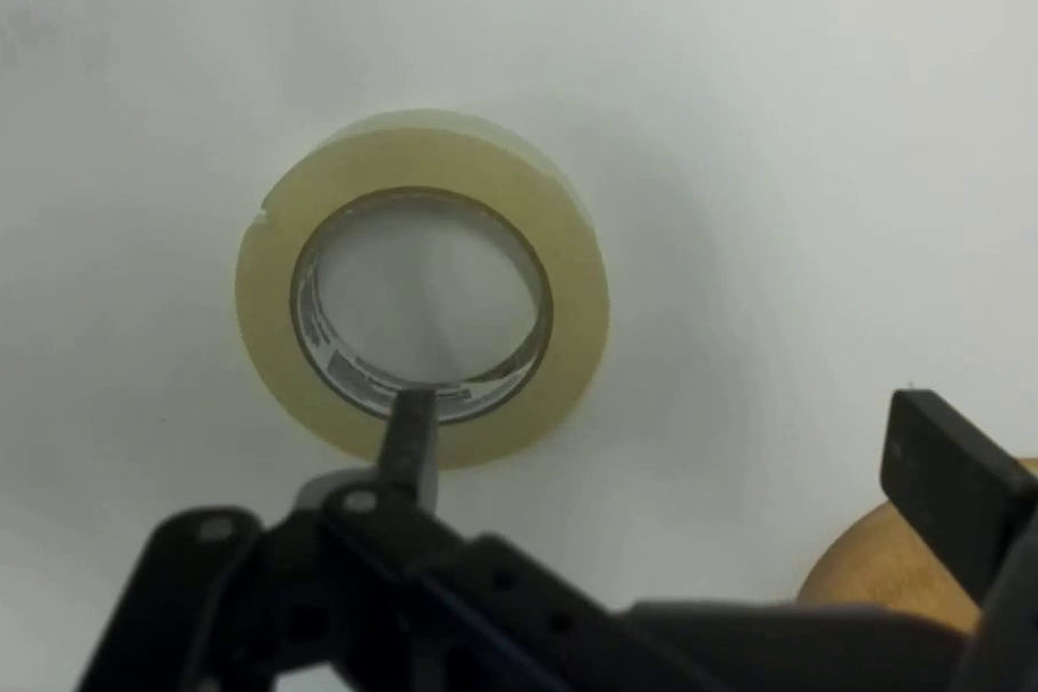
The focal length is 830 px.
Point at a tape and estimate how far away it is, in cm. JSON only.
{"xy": [419, 153], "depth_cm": 24.0}
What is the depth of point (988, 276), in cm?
27.1
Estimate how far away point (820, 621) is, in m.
0.094
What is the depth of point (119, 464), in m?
0.316
